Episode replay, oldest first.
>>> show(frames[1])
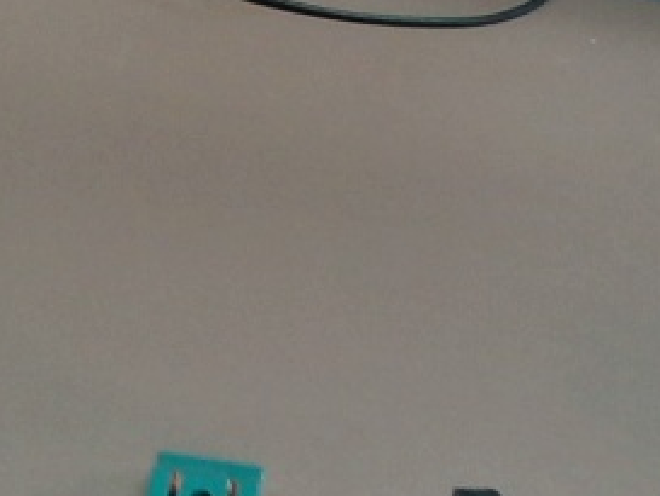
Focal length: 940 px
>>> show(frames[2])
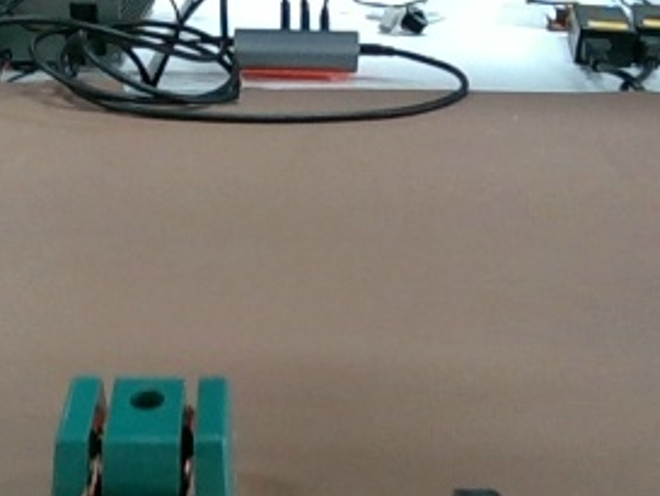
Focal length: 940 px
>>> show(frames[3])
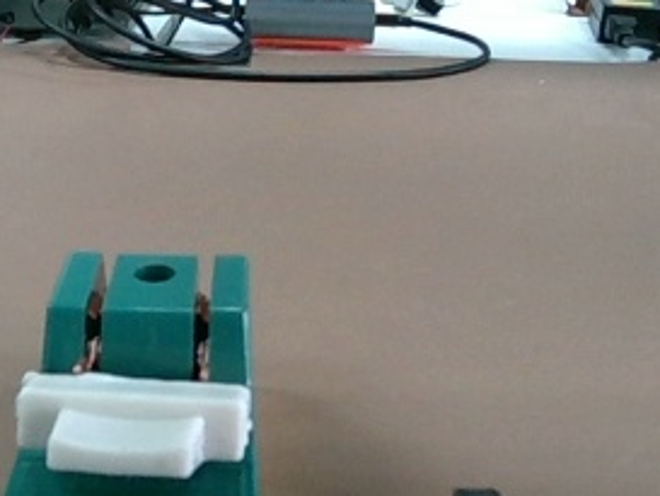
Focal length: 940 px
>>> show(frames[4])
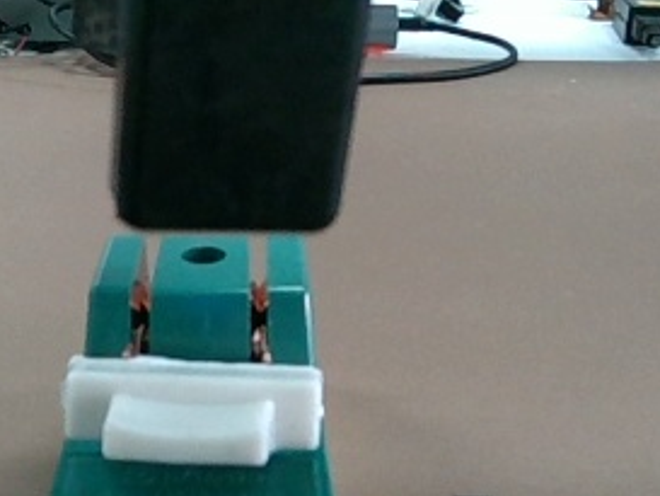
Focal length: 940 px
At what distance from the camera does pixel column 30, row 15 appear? Roughly 24.9 in.
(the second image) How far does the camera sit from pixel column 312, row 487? Roughly 11.0 in.
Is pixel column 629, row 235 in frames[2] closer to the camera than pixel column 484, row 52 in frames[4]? Yes.
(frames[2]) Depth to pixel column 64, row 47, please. Roughly 26.0 in.
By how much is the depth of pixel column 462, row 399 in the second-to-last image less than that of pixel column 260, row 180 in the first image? 10.4 in.
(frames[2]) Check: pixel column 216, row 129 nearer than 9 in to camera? No.
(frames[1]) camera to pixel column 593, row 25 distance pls Roughly 25.3 in.
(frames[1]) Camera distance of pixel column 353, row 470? Roughly 16.2 in.
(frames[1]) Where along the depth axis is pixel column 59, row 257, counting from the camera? Roughly 18.3 in.
